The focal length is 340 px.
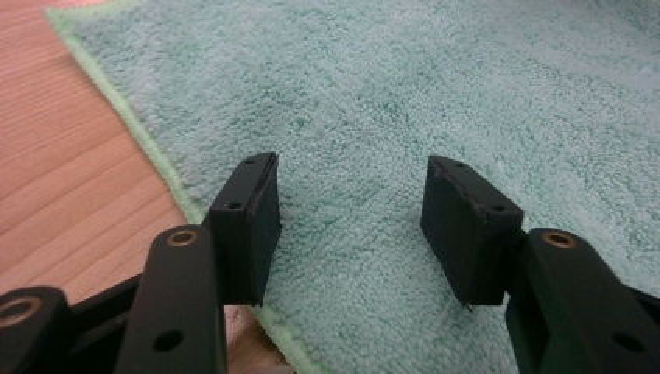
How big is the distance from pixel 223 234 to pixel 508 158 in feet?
0.318

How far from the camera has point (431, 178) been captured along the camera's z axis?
91mm

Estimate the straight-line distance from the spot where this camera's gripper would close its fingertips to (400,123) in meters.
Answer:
0.030

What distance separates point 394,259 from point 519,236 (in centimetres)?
3.3

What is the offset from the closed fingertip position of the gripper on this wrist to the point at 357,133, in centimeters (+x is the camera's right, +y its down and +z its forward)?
(-0.1, -2.0, 0.3)

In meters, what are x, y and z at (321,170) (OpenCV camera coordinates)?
(-0.003, -0.005, 0.105)

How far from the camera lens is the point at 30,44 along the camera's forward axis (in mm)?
136

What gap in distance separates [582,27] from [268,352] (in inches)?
8.30

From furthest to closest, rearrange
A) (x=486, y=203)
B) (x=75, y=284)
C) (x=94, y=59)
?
(x=94, y=59) > (x=75, y=284) > (x=486, y=203)

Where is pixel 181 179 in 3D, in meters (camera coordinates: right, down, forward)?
(-0.044, -0.002, 0.100)

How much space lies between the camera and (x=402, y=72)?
136mm

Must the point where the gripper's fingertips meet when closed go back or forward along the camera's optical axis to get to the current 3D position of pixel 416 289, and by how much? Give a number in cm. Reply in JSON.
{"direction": "back", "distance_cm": 2.1}

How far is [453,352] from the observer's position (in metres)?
0.083

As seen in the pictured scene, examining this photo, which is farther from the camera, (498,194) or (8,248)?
(8,248)

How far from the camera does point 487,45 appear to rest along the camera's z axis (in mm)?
156

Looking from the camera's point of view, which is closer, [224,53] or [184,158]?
[184,158]

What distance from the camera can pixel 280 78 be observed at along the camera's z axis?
0.412 ft

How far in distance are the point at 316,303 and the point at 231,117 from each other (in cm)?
6.6

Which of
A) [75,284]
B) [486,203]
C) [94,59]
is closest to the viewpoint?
[486,203]

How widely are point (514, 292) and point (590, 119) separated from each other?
10.3 cm

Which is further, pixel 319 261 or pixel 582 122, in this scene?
pixel 582 122

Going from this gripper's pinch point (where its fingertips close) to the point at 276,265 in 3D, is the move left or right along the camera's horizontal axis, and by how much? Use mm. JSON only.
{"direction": "left", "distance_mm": 24}

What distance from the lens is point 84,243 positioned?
0.101 m

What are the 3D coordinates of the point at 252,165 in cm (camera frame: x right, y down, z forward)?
(-2.0, -0.5, 8.7)

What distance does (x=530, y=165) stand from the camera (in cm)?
11.5

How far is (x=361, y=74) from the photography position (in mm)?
132

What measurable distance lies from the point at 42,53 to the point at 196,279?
137 mm
